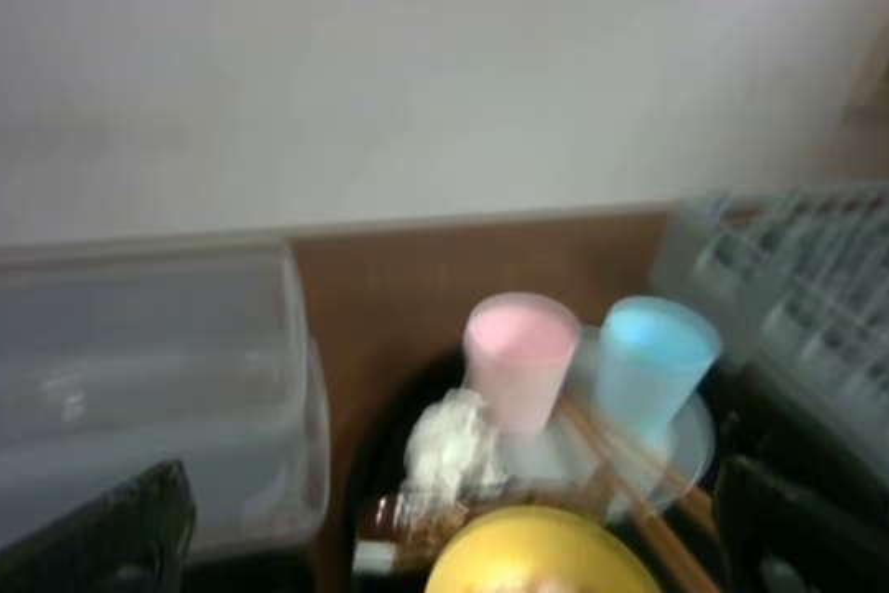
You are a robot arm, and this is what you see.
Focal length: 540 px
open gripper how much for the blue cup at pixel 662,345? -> Roughly 7.2 cm.
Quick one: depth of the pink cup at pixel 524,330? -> Roughly 40.6 cm.
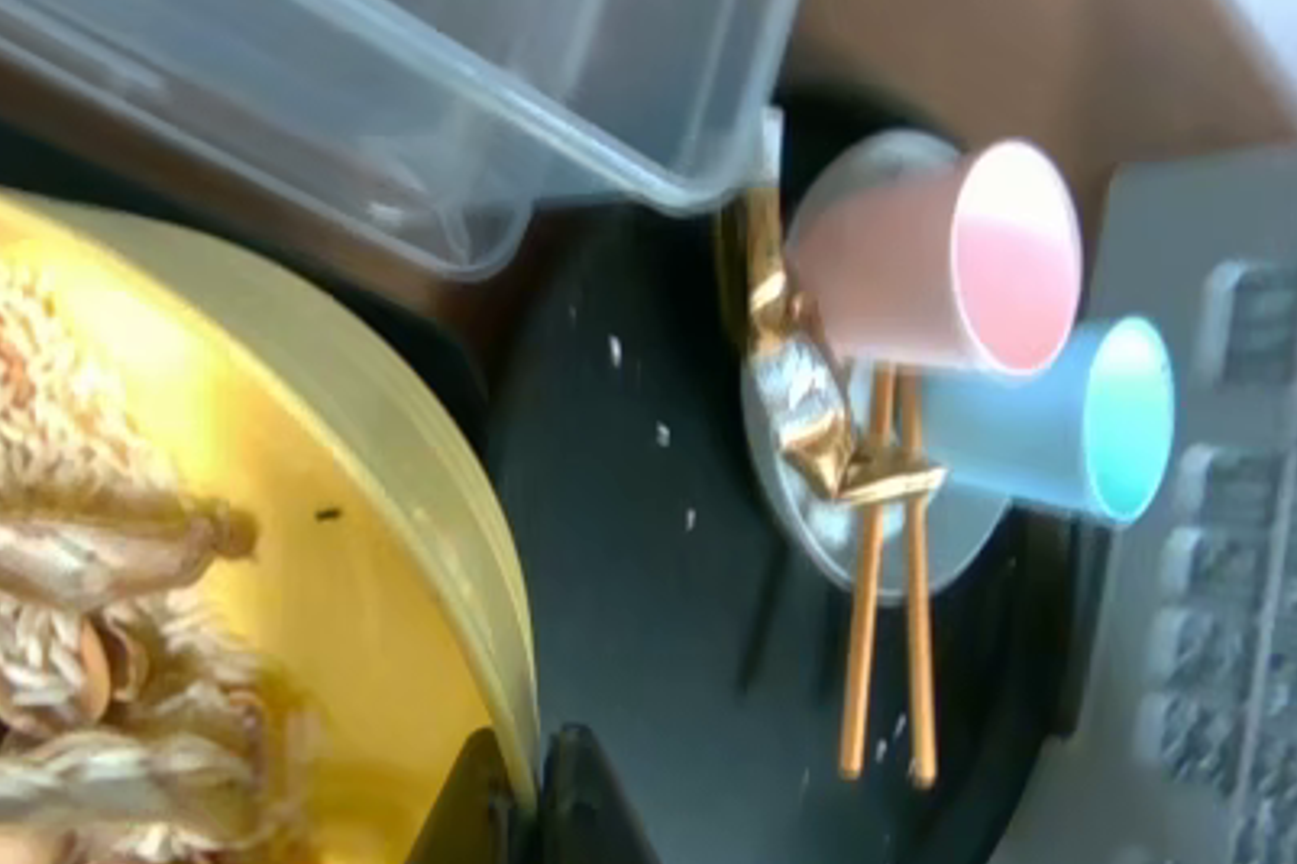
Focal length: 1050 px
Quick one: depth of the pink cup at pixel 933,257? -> Roughly 33.5 cm.
